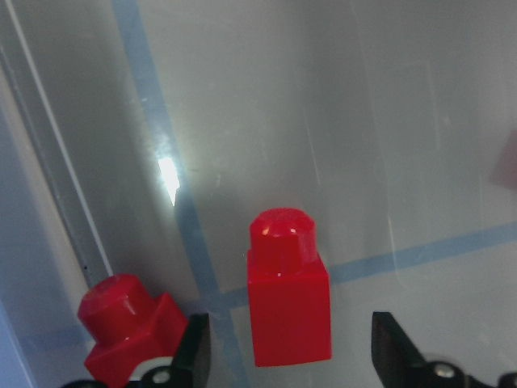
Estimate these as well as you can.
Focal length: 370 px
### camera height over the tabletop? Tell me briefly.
The camera is at 16.6 cm.

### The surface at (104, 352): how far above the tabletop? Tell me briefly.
It's 3.5 cm up.

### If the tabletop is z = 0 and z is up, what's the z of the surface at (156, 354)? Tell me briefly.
Its height is 3.6 cm.

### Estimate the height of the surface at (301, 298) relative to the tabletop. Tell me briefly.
It's 3.9 cm up.

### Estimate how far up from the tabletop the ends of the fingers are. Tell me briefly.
I'd estimate 2.5 cm.

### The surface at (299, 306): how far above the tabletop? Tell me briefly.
Its height is 3.9 cm.

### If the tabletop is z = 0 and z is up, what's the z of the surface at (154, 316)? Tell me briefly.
Its height is 2.6 cm.

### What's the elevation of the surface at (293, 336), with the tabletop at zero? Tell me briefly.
Its height is 3.9 cm.

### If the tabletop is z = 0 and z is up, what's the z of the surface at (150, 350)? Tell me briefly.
Its height is 3.6 cm.

